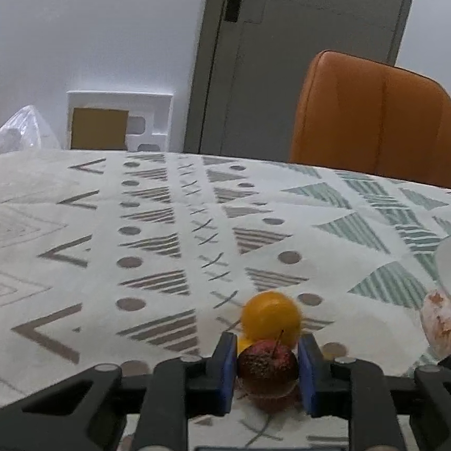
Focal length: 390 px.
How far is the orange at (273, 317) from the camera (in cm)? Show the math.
Physical span ≈ 3.4 cm
Endpoints: (242, 312), (300, 322)
Span in the image = √((300 - 242)² + (322 - 312)²) = 59 px
Distance from the camera = focal length × physical span / span in the image = 390 × 3.4 / 59 = 22.5 cm
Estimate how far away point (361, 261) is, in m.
0.331
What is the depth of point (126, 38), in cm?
134.0
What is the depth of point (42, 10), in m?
1.165
